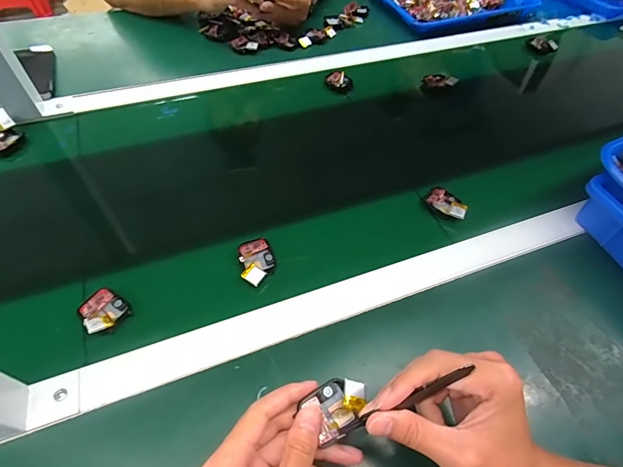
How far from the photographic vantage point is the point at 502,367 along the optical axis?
0.252 metres

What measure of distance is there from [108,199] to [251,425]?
843 millimetres

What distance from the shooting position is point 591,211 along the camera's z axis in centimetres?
44.4

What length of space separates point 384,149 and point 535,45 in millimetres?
567

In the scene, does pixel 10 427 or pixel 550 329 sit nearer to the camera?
pixel 10 427

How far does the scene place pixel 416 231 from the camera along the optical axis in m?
0.468

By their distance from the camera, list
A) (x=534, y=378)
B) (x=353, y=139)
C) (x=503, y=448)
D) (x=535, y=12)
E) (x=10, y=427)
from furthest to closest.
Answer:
(x=353, y=139), (x=535, y=12), (x=534, y=378), (x=10, y=427), (x=503, y=448)

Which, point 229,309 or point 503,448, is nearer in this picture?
point 503,448

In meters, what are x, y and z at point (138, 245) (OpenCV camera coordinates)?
(-0.450, 0.030, 1.006)

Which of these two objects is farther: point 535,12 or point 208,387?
point 535,12

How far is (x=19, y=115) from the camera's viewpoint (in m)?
0.547

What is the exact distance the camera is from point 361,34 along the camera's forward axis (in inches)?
29.94

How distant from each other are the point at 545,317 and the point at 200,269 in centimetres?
37.0

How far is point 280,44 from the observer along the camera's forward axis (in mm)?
701

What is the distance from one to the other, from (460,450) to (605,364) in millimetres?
235

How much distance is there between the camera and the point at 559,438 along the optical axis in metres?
0.329

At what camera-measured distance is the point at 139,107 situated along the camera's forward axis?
594 mm

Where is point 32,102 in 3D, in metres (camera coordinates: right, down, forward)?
(-0.393, -0.186, 0.547)

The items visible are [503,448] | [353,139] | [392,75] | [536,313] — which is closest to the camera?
[503,448]

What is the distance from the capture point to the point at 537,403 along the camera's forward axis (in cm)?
34.6

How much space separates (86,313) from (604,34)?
1.113 metres

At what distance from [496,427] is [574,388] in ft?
0.553

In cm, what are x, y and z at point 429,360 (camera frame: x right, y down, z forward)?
(8.1, 8.6, 25.8)
